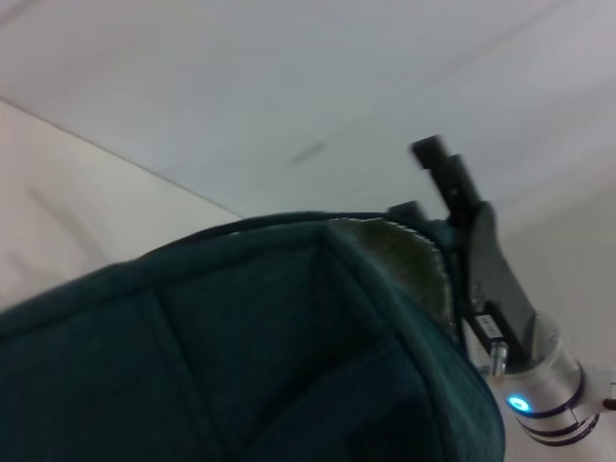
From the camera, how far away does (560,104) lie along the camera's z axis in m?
0.88

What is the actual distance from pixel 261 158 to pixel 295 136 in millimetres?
43

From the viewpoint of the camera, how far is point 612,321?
1.52 metres

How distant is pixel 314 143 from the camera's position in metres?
0.68

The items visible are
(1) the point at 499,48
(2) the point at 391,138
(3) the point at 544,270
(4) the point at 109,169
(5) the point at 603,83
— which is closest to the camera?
(4) the point at 109,169

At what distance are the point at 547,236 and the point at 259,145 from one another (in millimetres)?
1176

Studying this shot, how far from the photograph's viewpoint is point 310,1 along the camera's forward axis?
46.6 cm

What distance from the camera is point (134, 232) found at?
0.51m

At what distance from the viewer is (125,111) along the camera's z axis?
49.7 centimetres

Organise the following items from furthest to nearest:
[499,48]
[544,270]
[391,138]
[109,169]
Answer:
[544,270], [391,138], [499,48], [109,169]

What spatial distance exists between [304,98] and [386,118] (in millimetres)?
139

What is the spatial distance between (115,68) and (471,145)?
0.56m

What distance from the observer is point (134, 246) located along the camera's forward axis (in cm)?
50.1

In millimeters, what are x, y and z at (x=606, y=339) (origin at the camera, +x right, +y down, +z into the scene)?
(712, 261, 1525)

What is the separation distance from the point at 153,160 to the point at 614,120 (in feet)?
2.64

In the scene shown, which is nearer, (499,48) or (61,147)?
(61,147)

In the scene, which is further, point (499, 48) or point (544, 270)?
point (544, 270)

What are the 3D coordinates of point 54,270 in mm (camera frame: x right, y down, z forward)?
(-158, 25, 393)

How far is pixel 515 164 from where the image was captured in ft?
3.43

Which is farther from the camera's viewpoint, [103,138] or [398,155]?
[398,155]

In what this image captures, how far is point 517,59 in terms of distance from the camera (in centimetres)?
69.5

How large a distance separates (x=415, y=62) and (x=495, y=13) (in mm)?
83

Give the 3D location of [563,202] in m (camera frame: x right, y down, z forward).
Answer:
(0.599, -0.067, 1.492)
